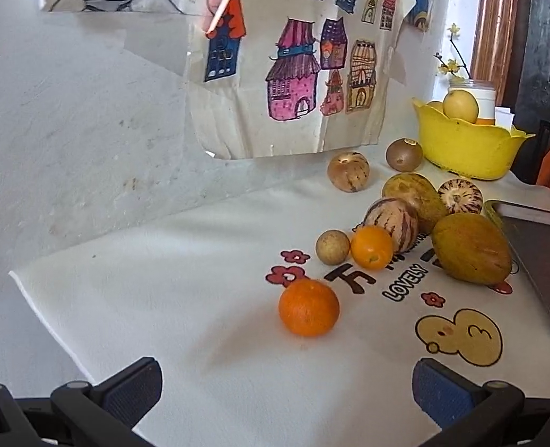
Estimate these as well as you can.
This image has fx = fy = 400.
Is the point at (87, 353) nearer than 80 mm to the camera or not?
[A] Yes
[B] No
B

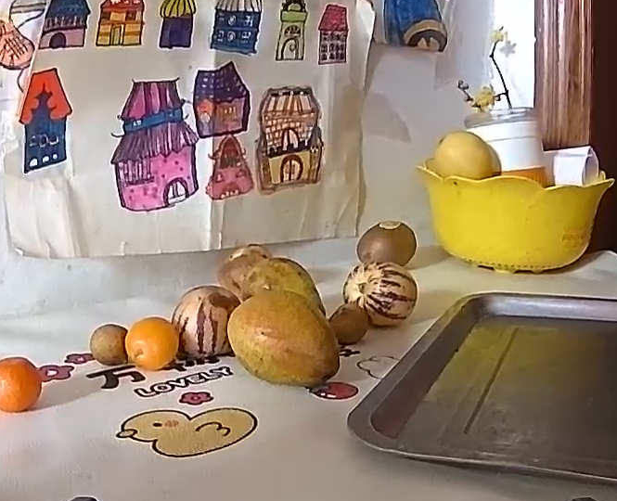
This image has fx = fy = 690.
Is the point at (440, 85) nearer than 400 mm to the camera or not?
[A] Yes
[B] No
B

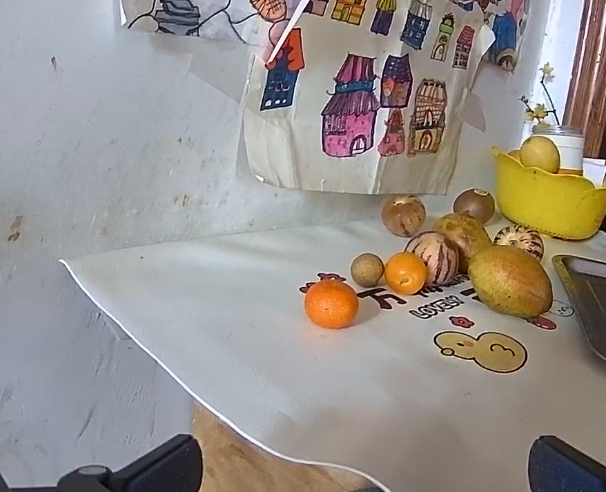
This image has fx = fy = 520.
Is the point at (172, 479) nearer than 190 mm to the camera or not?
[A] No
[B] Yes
B

